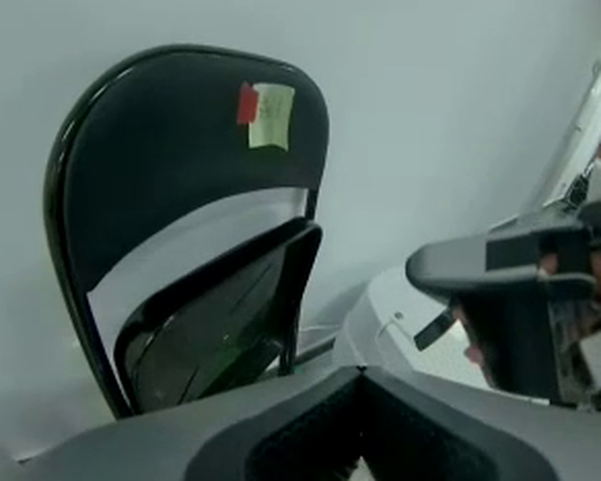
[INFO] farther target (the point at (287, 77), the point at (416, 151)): point at (416, 151)
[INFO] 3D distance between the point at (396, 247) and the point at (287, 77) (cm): 85.6
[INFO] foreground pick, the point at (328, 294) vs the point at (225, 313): point at (225, 313)
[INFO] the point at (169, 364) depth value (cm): 44.3
